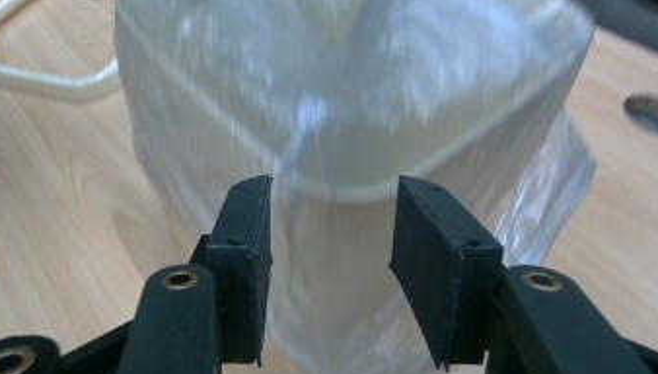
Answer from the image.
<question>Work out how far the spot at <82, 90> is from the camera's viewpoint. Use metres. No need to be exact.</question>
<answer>0.33 m.</answer>
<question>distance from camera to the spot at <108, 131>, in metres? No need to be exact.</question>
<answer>0.31 m.</answer>
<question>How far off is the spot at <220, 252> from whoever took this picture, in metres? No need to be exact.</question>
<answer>0.07 m.</answer>
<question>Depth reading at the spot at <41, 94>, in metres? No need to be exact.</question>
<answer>0.33 m.</answer>
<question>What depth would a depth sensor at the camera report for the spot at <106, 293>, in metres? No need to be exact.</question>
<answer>0.24 m.</answer>
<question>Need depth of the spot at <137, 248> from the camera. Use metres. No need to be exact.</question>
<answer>0.26 m.</answer>
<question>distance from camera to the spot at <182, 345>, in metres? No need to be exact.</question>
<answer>0.05 m.</answer>
